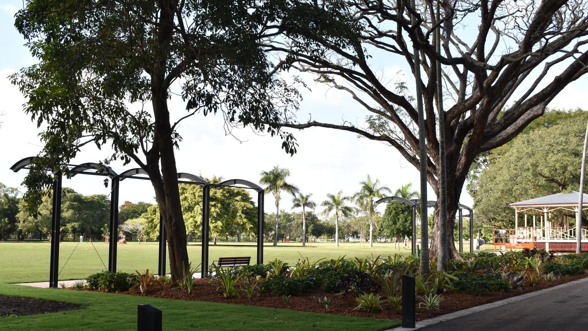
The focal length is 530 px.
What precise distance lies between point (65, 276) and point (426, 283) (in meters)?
12.3

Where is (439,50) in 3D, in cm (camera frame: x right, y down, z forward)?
(399, -316, 1447)

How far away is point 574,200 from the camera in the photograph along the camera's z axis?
32.6 metres

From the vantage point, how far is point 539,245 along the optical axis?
35944 millimetres

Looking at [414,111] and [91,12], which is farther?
[414,111]

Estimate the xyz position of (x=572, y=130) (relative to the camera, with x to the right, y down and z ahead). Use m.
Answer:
(20.45, -2.57, 38.53)

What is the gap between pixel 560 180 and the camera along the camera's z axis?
39652 millimetres

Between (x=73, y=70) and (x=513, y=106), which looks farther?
(x=513, y=106)

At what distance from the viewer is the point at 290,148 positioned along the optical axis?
10.2 m

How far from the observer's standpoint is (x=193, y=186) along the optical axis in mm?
61914

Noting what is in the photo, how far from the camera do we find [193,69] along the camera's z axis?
10502mm

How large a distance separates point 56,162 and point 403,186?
4765 cm

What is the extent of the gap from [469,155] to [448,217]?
7.84 ft

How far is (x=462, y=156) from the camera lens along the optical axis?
19.1m

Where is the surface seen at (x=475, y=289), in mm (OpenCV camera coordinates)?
(4075, 2791, 11820)

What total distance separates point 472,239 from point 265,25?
22.1 m

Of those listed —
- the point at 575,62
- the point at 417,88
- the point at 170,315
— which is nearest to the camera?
the point at 170,315

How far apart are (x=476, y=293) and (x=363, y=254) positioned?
26.2 meters

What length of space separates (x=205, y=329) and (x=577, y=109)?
165 feet

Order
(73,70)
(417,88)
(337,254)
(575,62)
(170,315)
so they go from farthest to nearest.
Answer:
(337,254), (575,62), (417,88), (73,70), (170,315)

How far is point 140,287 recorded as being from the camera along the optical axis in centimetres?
1161

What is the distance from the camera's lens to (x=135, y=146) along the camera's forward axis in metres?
12.2
